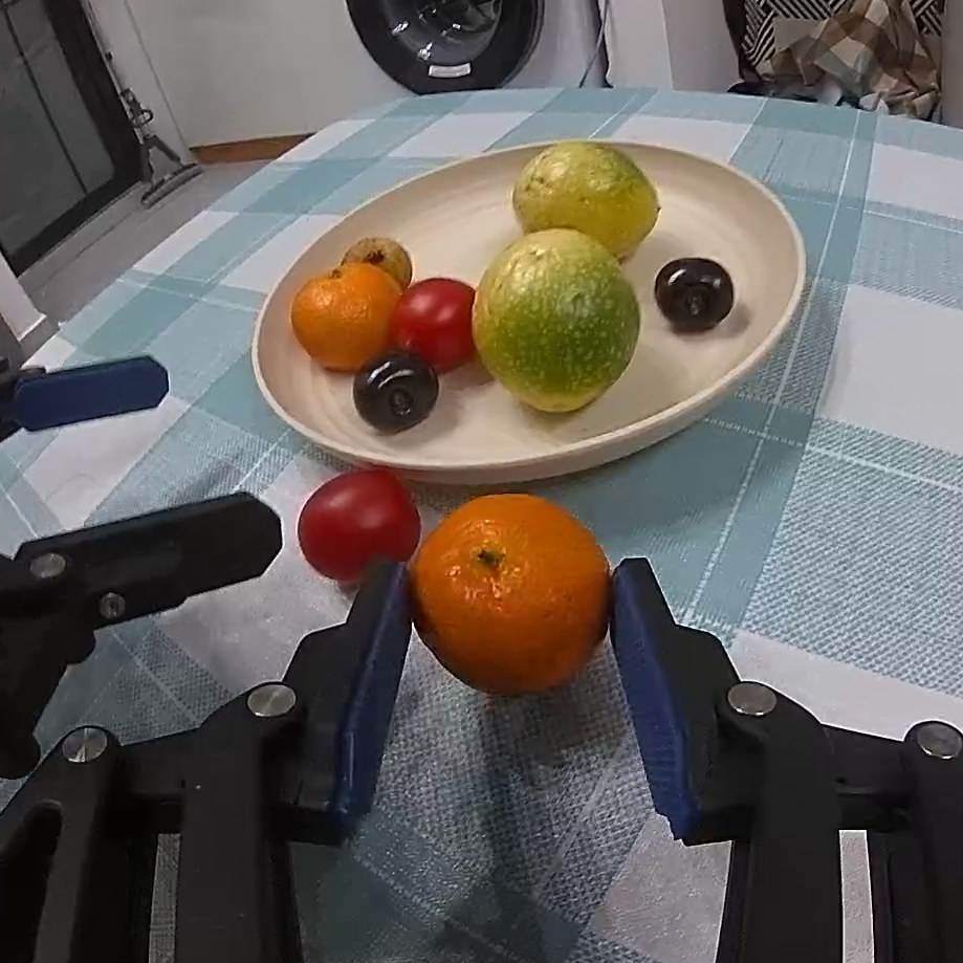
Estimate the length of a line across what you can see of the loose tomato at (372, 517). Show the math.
True span ~ 3.2 cm
Opposite edges: (302, 556), (412, 496)
Span in pixels = sqrt((412 - 302)**2 + (556 - 496)**2) = 125 px
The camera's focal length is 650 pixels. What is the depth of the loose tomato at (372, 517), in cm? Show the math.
Depth = focal length * true span / span in pixels = 650 * 3.2 / 125 = 16.6 cm
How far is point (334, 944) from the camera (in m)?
0.101
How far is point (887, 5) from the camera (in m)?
0.977
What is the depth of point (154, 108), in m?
1.920
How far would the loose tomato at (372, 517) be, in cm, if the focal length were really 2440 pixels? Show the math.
Depth = focal length * true span / span in pixels = 2440 * 3.2 / 125 = 62.5 cm
